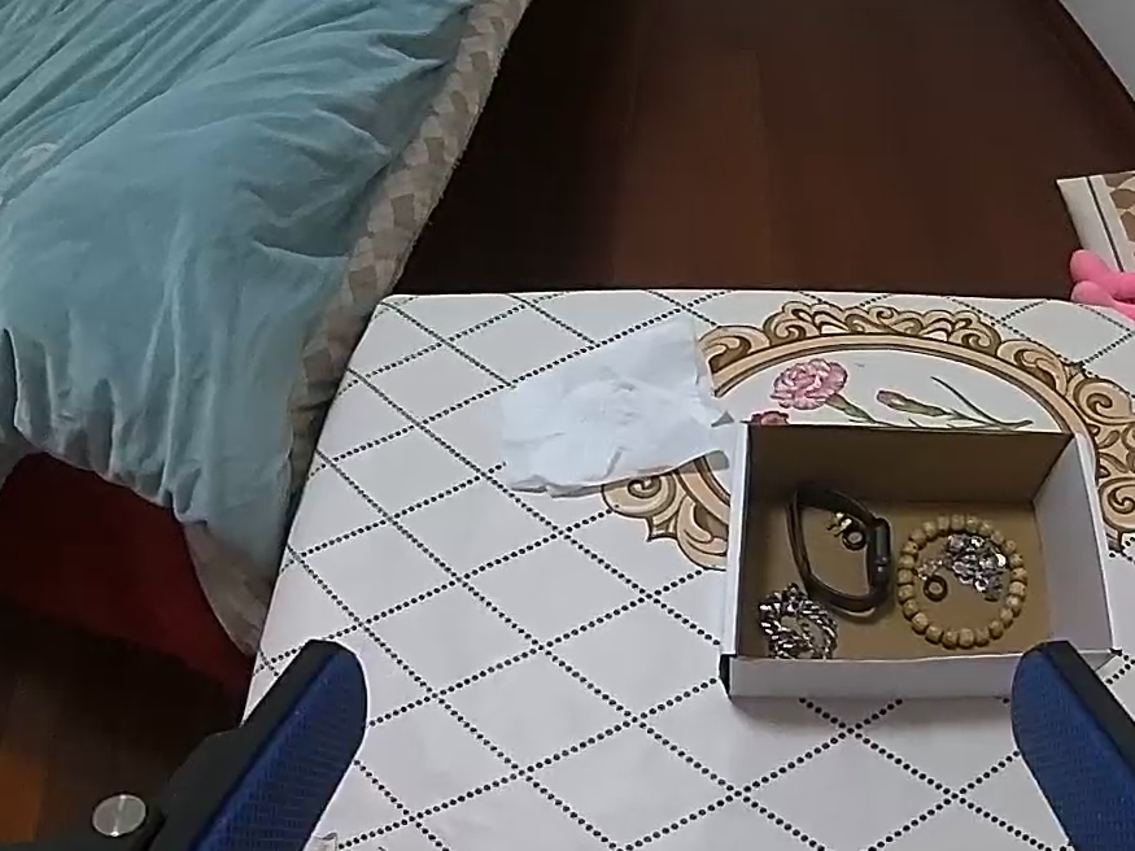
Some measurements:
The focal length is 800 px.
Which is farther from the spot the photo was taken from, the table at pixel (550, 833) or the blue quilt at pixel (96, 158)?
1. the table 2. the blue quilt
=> 2
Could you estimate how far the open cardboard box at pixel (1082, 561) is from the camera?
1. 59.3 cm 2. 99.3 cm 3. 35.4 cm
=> 3
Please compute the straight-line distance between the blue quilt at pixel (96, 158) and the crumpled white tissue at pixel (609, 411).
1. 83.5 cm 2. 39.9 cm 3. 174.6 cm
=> 2
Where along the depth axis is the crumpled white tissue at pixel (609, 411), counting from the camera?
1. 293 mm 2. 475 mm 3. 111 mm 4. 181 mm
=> 2
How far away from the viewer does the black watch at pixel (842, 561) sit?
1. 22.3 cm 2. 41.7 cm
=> 2
